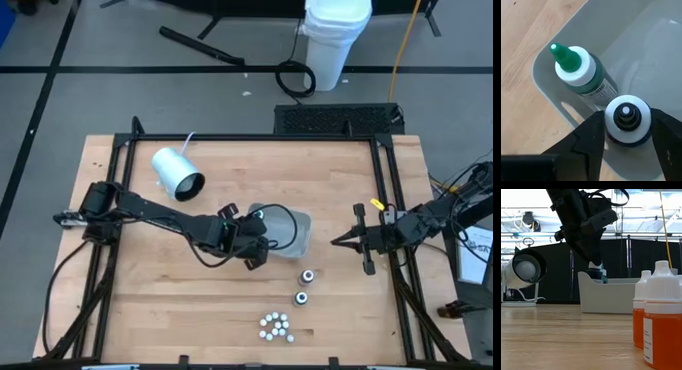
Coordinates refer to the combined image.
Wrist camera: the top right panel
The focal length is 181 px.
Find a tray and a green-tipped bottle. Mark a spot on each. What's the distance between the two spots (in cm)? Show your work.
Tray: at (680, 53), depth ≈ 20.7 cm
Green-tipped bottle: at (579, 73), depth ≈ 12.2 cm
Difference across the image ≈ 10.6 cm
Depth difference = 20.7 - 12.2 = 8.5 cm
Total distance = √(difference across the image² + depth difference²) = √(10.6² + 8.5²) = 13.6 cm
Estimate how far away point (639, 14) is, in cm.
23.2
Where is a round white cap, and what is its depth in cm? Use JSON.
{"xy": [626, 119], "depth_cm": 9.7}
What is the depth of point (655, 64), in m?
0.211
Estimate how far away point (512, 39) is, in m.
0.274
